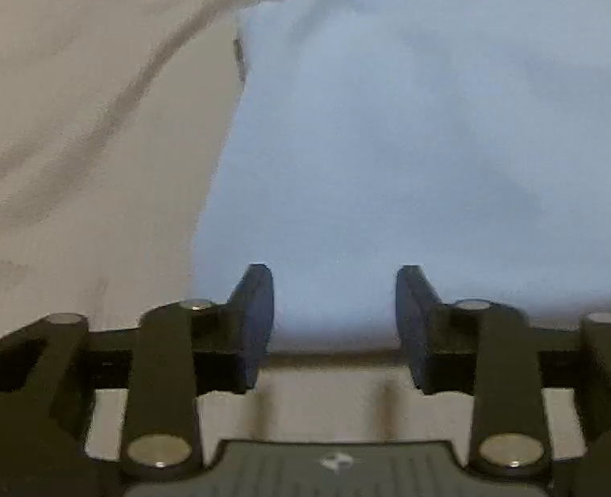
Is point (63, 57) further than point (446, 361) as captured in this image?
Yes

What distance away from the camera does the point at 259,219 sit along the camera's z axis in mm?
206

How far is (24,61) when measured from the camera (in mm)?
314

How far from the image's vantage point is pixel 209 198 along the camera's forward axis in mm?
210

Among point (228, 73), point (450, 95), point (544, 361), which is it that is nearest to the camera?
point (544, 361)

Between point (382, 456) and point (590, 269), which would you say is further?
point (590, 269)

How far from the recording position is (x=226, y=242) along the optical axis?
0.20 m

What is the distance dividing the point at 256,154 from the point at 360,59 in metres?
0.07

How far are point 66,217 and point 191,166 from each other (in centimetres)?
5.9

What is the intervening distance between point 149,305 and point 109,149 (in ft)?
0.29

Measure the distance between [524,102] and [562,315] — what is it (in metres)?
0.09

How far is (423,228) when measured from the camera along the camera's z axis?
0.20 meters

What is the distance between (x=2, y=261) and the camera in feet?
0.77

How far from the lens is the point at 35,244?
0.24 m

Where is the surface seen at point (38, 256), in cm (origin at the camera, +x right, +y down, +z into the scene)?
(-11.0, 0.6, 23.6)

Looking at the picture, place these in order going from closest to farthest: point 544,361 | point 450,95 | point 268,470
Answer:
point 268,470
point 544,361
point 450,95

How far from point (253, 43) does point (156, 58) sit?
0.07 meters

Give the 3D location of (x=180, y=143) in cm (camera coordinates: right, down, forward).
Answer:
(-5.7, -4.7, 27.0)

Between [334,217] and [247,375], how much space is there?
0.359 feet

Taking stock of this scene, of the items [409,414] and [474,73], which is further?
[474,73]

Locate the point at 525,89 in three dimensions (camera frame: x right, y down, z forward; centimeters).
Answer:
(8.7, -6.1, 22.4)

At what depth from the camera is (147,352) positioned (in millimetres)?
92

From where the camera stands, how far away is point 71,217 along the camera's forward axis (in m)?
0.25
